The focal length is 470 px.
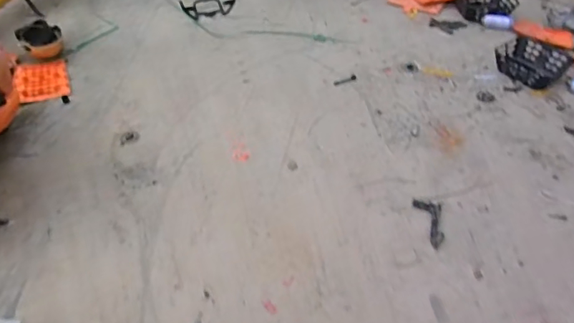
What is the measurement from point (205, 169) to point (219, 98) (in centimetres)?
45.4

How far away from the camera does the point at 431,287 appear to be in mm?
1542

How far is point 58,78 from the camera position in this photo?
7.774 feet

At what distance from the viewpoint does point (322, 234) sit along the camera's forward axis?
1685 mm

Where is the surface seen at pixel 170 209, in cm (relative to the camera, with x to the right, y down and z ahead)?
(-44.8, 18.5, 178.6)

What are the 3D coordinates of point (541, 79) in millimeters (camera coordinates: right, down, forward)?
(1250, -402, 2288)

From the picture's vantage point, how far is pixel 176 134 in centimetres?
206.9

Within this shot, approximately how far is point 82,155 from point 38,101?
410 mm

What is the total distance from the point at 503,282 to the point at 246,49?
1708 millimetres

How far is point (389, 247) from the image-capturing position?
164.8 cm

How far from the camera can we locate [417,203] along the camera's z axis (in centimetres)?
176.8

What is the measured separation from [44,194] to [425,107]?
1.71 m

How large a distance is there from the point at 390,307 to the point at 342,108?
97.6 cm

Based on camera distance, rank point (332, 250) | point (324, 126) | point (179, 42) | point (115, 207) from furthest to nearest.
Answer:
1. point (179, 42)
2. point (324, 126)
3. point (115, 207)
4. point (332, 250)

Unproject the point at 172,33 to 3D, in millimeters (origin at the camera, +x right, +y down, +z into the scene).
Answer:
(-664, -743, 2705)

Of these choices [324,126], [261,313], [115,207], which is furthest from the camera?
[324,126]

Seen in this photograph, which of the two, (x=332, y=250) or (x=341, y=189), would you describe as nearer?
(x=332, y=250)

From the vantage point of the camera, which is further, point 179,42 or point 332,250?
point 179,42

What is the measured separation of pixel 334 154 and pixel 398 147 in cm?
28.8

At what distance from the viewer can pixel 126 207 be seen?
70.94 inches

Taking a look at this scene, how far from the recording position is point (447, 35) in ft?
8.73

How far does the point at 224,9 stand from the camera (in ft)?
9.23
